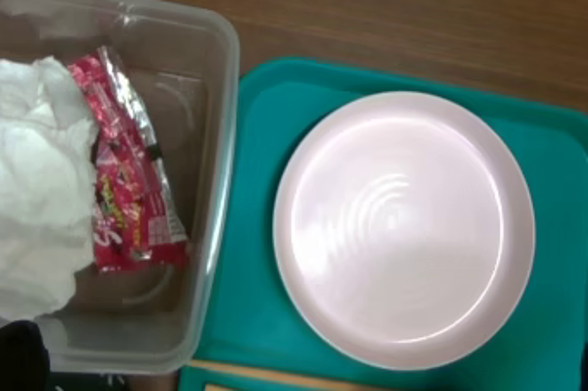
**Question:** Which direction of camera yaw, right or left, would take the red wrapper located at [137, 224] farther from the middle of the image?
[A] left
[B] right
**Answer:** B

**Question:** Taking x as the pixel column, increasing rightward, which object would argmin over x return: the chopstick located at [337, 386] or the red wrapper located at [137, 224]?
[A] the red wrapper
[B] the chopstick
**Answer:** A

